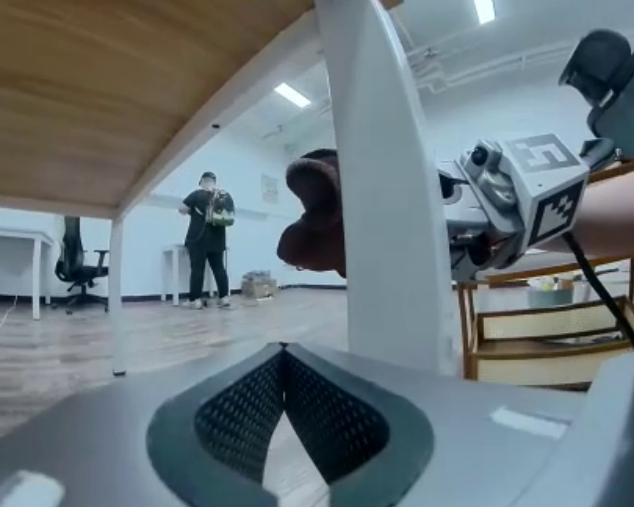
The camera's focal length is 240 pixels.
**Which is farther from the spot the photo was taken from, the leg seen at x=385, y=179 or the person seen at x=204, y=232?**
The person

**Which is farther from the spot the photo was taken from, pixel x=367, y=193 or pixel x=490, y=161?**
Pixel x=490, y=161

**Which is farther from the spot the photo was taken from, pixel x=187, y=285 or pixel x=362, y=44?**
Pixel x=187, y=285

**Which is farther from the spot the photo was taken from, pixel x=143, y=262 or pixel x=260, y=152?**
Pixel x=260, y=152

**how far away is pixel x=362, y=44 from the leg seen at x=385, y=179
No need to be exact.**
0.1 m

**Pixel x=218, y=237 — depth? No need to be exact.**
2.6 m

**What's the length of the vector from pixel x=260, y=152 to the person seen at x=204, y=232? No need to be exact.**
2.4 m

